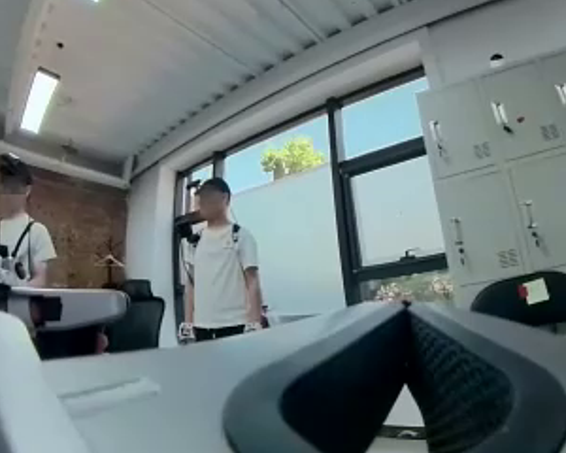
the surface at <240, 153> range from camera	10.9 ft
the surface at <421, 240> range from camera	5.8 ft
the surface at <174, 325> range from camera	12.7 ft
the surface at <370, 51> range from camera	6.0 ft
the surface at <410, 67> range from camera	6.1 ft
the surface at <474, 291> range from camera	3.0 ft
